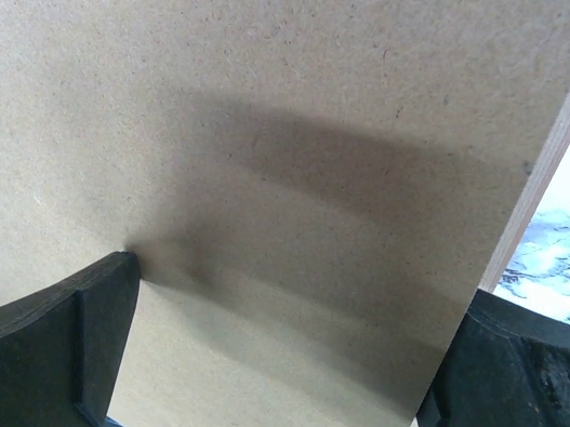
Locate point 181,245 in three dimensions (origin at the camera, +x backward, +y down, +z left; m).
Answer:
(-0.130, 0.010, 0.032)

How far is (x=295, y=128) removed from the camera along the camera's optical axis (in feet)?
0.285

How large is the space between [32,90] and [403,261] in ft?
0.385

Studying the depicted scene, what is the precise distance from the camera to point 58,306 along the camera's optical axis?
0.094 m

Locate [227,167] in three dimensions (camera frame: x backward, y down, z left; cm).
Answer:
(-10.2, -1.1, 1.4)

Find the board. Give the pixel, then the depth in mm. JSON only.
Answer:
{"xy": [252, 103], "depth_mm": 89}

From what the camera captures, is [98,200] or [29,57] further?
[98,200]

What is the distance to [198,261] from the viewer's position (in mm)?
129

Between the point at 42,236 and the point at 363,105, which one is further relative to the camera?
the point at 42,236

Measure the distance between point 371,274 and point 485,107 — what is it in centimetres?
4.5

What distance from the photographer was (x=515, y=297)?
0.169 m

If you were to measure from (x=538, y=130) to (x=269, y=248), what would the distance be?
0.066m

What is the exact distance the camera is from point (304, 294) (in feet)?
0.374

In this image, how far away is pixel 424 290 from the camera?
0.306 ft

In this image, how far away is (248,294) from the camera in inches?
4.98

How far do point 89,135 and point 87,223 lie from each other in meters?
0.040

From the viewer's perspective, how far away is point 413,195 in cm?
8.2

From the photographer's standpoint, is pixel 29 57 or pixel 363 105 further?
pixel 29 57
